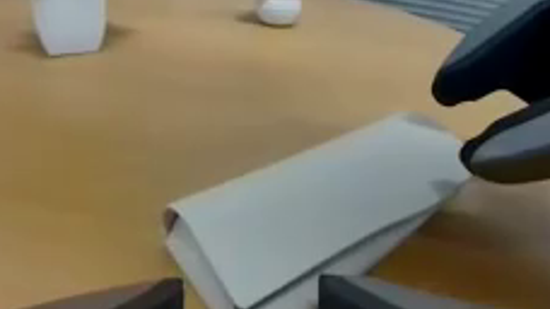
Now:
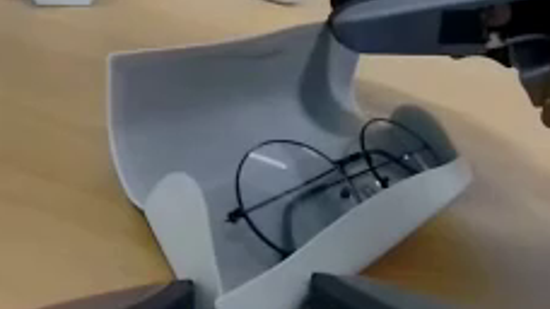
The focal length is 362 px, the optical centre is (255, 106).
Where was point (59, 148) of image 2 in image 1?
[85, 186]
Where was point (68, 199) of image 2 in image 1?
[98, 229]
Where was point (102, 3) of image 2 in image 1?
[110, 47]
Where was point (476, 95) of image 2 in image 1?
hidden
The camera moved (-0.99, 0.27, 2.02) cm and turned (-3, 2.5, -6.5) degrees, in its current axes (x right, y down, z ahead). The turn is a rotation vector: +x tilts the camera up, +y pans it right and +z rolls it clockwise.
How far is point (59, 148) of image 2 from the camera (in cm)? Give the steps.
Match in image 1: (85, 186)
Lens distortion: too large to triangulate
Estimated depth ≈ 15.7 cm
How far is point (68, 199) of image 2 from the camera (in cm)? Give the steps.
Match in image 1: (98, 229)
Lens distortion: too large to triangulate
Estimated depth ≈ 13.5 cm
